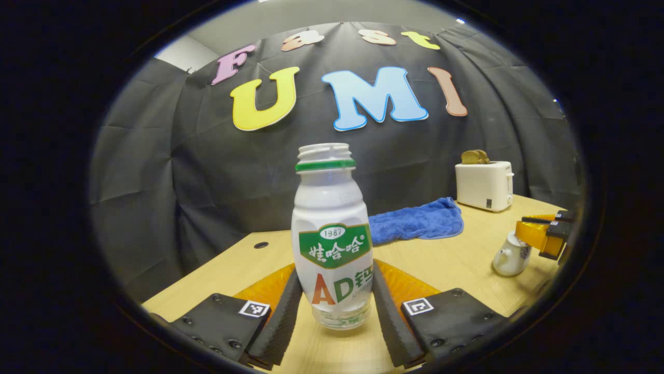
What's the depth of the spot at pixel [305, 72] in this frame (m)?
~0.562 m.

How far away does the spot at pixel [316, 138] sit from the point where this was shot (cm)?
~60.2 cm.

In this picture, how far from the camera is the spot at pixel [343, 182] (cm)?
~9.9 cm.

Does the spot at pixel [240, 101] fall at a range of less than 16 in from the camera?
No.

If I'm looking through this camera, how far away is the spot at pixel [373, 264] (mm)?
~126 mm.

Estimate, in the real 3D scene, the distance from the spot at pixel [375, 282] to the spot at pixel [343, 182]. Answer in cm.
~8.6 cm.

